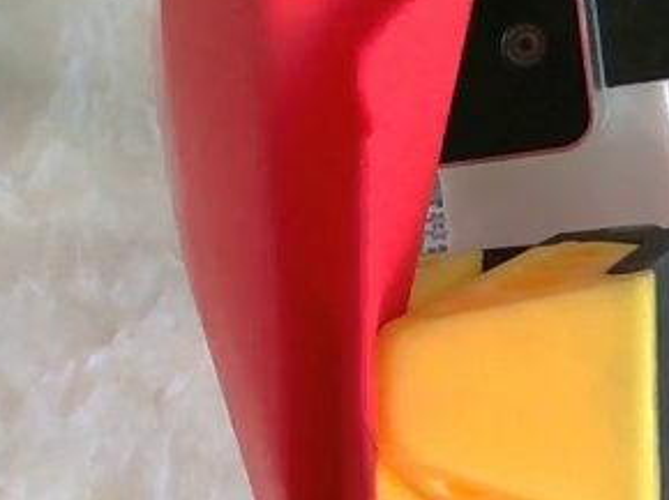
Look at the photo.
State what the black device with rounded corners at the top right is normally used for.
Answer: It looks like a phone or tablet, which is normally used for things like communicating, browsing and taking pictures.
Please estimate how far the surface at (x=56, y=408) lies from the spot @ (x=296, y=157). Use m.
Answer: 0.275
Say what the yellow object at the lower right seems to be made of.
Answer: It seems to be made of smooth, molded plastic.
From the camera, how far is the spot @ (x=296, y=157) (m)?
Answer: 0.077
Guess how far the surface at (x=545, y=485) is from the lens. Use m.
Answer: 0.093
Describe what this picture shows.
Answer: A large red object with a smooth surface crosses the view in front of a pale, mottled surface, with a yellow and black object at the lower right and part of a dark device with a round lens at the top right.
